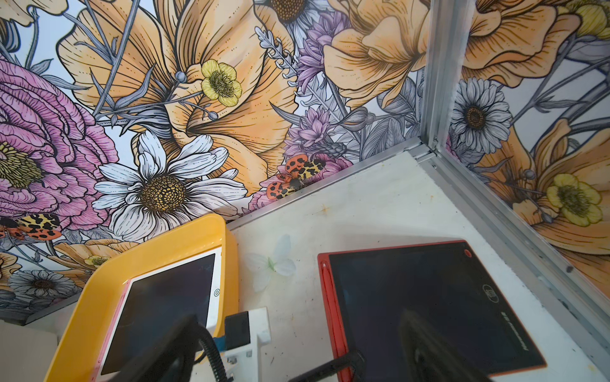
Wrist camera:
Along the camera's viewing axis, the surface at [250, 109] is 37.5 cm out.
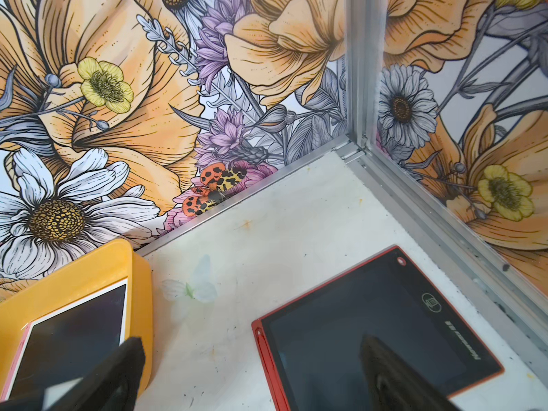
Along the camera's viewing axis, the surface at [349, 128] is 48.9 cm out.
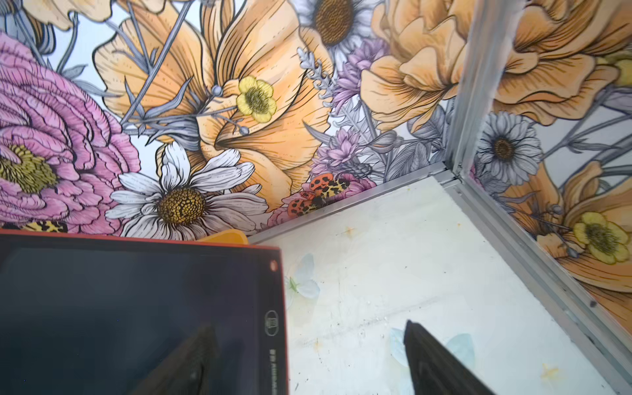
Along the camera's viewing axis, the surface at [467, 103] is 39.4 cm out.
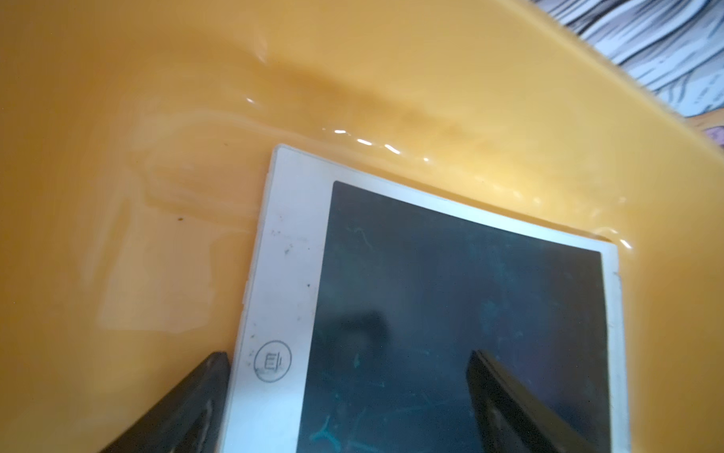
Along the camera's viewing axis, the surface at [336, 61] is 10.4 cm out.
